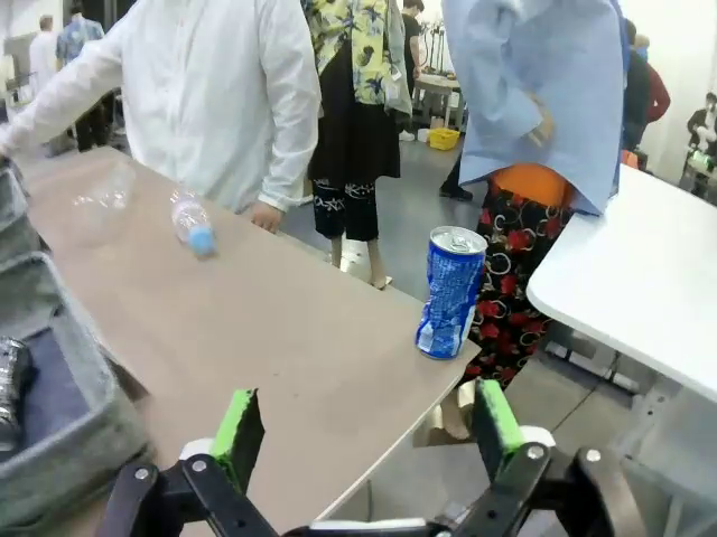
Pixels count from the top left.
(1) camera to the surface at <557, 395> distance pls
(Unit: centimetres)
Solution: around 143.8 cm
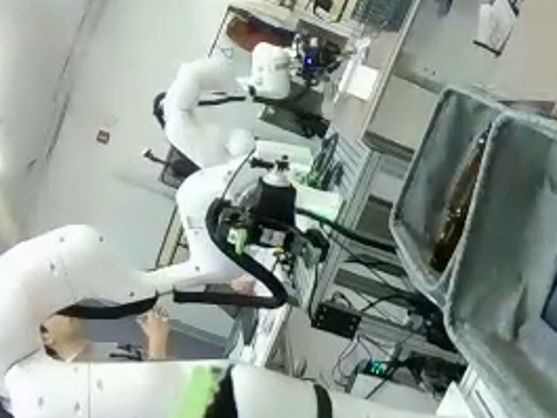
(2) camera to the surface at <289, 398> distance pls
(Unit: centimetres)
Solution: around 98.6 cm
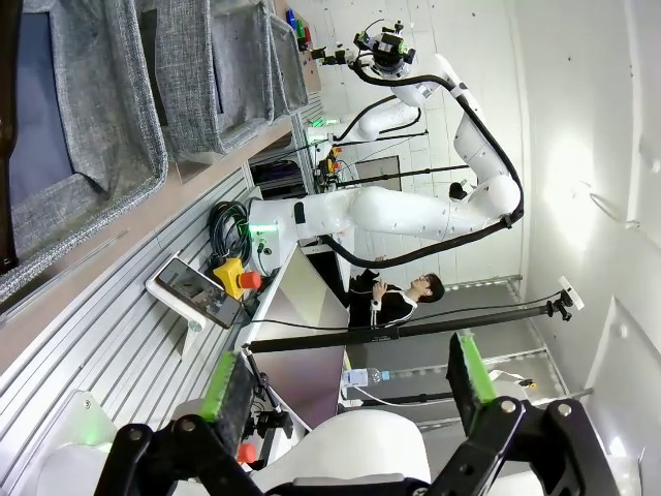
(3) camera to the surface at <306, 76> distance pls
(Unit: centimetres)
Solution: around 217.5 cm
